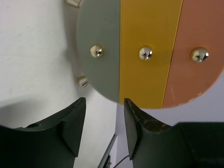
the brass knob at (145, 53) camera distance: 194 mm.
the spot at pixel (154, 113) z-depth: 765 mm.
the spot at pixel (129, 61) or the spot at pixel (68, 69) in front: The spot at pixel (129, 61).
distance the spot at pixel (130, 123) to the brass knob at (145, 53): 123 mm.
deeper of the spot at pixel (168, 65) and the spot at pixel (130, 123): The spot at pixel (168, 65).
